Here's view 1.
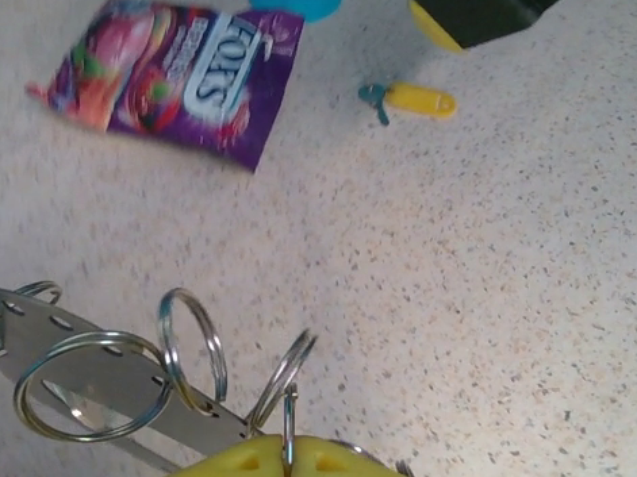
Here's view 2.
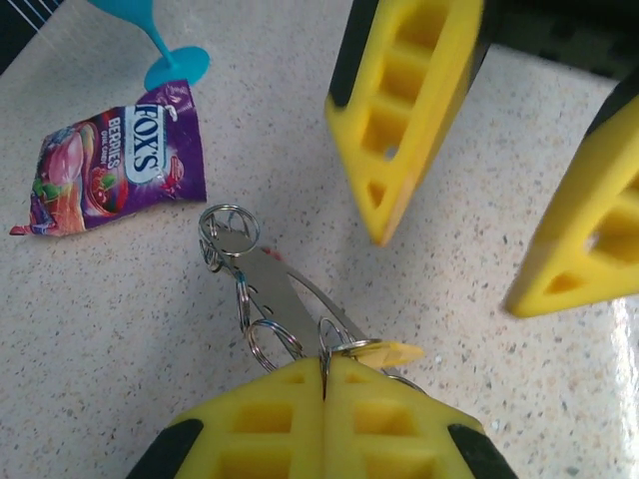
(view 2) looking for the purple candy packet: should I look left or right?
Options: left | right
left

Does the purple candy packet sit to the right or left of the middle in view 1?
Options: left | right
left

